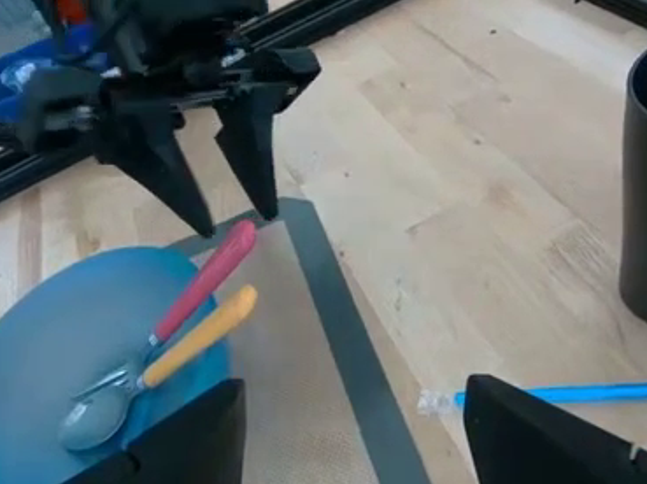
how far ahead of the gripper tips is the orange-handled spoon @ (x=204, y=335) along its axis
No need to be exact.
Around 17 centimeters to go.
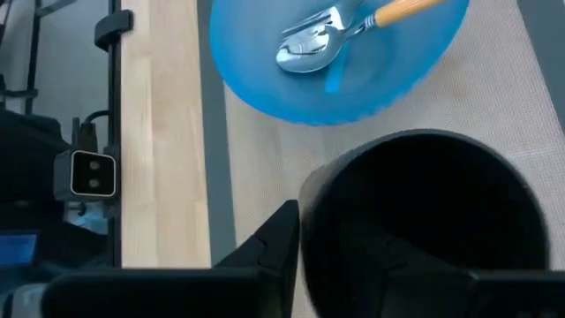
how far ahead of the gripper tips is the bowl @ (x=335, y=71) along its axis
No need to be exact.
Around 16 centimeters to go.
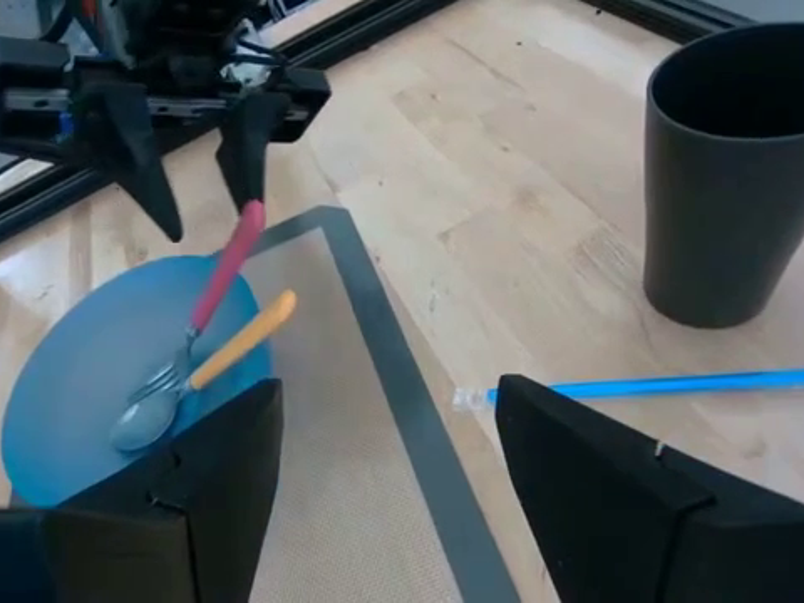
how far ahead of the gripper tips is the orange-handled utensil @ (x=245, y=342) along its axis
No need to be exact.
Around 17 centimeters to go.
